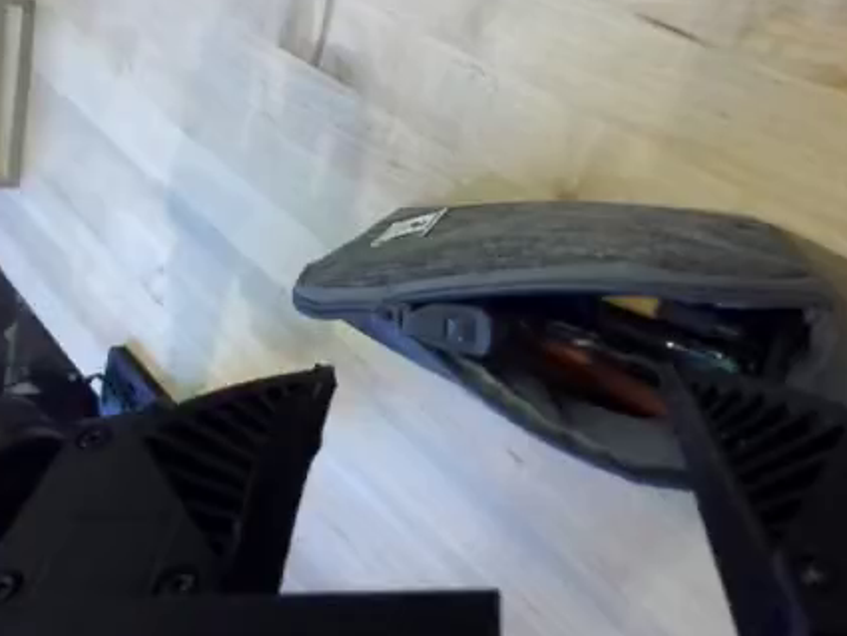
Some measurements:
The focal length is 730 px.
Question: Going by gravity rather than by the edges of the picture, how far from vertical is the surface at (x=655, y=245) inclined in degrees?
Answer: 16

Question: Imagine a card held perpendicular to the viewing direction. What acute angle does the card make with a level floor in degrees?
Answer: 44

